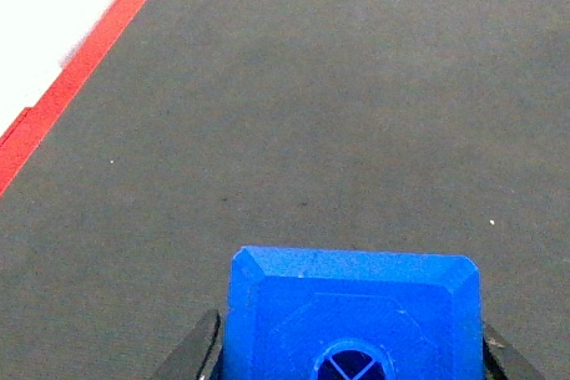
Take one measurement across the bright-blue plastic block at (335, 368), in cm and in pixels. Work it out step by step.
Actual size ≈ 4.1 cm
Edges: (223, 368), (483, 368)
Size in pixels = 483 - 223 = 260 px
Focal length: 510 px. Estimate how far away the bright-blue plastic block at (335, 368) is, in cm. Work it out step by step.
Distance = focal length · actual size / size in pixels = 510 · 4.1 / 260 = 8.0 cm
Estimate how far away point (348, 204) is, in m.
0.42
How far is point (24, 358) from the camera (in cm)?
35.4
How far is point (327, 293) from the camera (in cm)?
8.2
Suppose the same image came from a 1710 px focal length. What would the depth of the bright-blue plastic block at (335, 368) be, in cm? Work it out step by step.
Distance = focal length · actual size / size in pixels = 1710 · 4.1 / 260 = 27.0 cm
